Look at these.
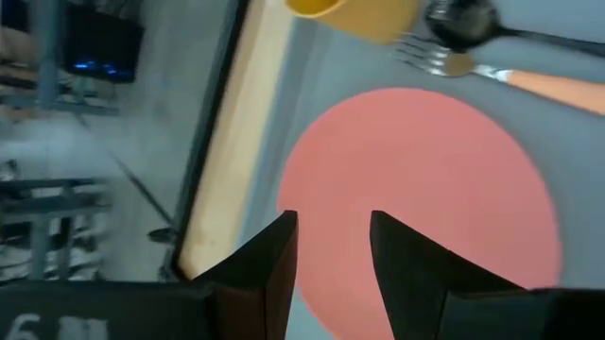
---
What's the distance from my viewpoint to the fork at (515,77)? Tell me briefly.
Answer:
0.220 m or so.
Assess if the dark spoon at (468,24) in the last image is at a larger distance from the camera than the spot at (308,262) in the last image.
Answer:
No
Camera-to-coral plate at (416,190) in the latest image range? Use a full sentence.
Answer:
The coral plate at (416,190) in the latest image sits about 0.272 m away.
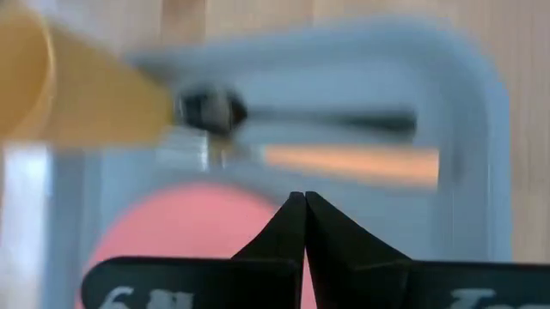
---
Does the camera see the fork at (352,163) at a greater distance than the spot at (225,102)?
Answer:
No
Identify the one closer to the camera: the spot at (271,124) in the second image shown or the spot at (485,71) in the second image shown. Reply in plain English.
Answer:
The spot at (485,71) in the second image shown, it seems.
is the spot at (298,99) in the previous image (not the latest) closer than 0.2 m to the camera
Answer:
No
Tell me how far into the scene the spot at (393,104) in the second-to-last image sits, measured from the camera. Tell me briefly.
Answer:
Depth: 0.271 m.
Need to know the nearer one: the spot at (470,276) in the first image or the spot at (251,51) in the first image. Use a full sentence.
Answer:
The spot at (470,276) in the first image is the nearer one.
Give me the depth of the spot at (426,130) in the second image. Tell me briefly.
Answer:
The depth is 0.175 m.
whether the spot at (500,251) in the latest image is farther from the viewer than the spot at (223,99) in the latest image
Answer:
No
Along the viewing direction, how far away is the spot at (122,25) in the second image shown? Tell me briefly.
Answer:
The depth is 0.267 m.
